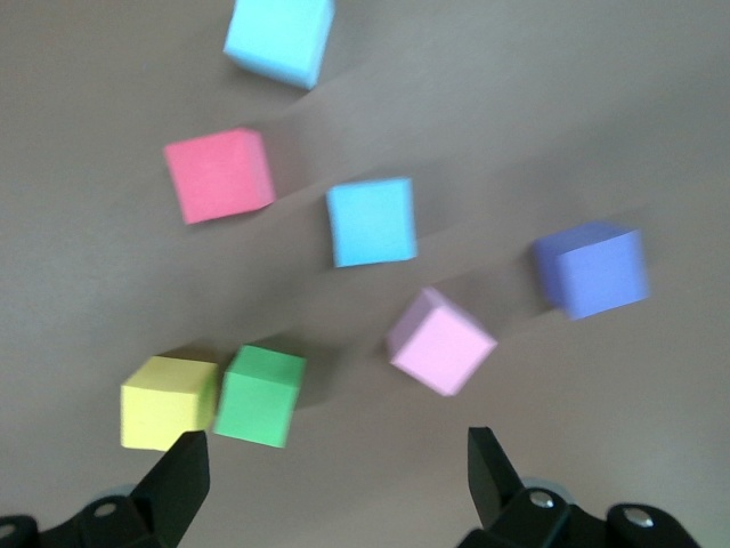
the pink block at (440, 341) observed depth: 366 millimeters
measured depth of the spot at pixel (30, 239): 394 millimeters
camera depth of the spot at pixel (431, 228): 404 millimeters
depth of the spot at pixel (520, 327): 431 millimeters
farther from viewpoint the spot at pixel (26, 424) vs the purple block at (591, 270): the spot at pixel (26, 424)
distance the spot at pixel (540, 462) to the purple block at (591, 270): 235 millimeters
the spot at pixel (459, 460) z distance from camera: 467 millimeters
